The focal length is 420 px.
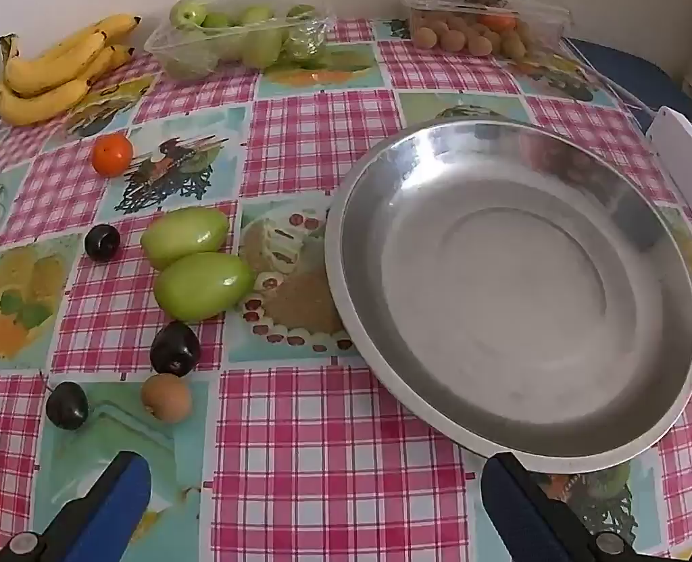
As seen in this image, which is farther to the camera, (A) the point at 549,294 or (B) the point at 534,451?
(A) the point at 549,294

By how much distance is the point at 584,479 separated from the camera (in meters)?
0.171

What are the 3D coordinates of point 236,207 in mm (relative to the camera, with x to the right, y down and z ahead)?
(-74, -52, 276)

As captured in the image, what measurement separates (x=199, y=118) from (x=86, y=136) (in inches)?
5.24

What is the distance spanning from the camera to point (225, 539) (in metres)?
0.162

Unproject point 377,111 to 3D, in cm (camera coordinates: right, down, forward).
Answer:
(2.8, -14.3, 32.8)

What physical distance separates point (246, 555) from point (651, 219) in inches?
12.58

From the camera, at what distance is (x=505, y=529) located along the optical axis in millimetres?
84

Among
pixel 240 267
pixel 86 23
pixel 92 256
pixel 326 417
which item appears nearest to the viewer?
pixel 326 417

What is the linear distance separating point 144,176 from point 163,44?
177 millimetres

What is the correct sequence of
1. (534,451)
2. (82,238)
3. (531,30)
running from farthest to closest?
(531,30) → (82,238) → (534,451)

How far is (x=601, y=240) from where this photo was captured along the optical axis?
0.251 m

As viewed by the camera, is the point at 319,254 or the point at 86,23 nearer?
the point at 319,254

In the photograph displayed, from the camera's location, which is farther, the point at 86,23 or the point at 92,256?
the point at 86,23

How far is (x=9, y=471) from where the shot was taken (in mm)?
176

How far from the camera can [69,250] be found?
0.880 ft

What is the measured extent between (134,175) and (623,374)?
38.1 centimetres

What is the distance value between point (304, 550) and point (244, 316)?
5.15 inches

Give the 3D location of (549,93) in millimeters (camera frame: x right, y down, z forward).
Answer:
(202, -191, 347)

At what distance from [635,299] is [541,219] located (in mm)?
84

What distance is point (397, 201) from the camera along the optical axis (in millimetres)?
262

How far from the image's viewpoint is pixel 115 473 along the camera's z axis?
0.080 m

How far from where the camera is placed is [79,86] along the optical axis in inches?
15.12
